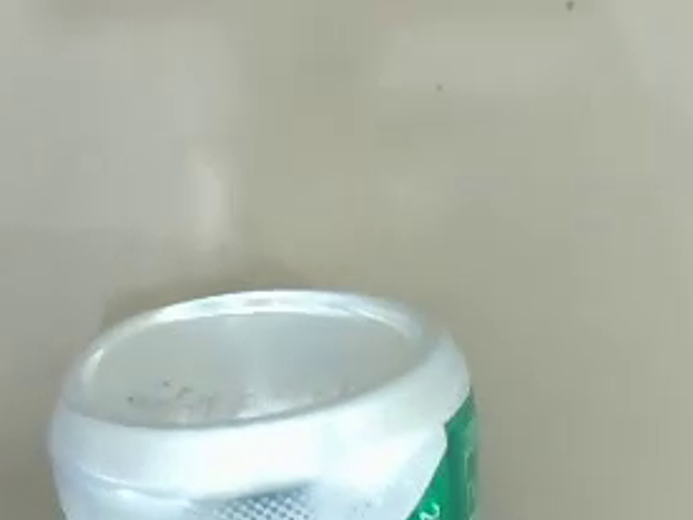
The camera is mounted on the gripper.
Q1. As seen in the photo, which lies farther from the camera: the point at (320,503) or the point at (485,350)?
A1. point at (485,350)

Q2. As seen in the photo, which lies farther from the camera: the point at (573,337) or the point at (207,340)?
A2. point at (573,337)

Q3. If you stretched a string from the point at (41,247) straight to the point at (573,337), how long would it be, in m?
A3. 0.078

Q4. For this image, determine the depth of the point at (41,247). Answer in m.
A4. 0.117

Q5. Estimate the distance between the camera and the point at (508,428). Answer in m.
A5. 0.136

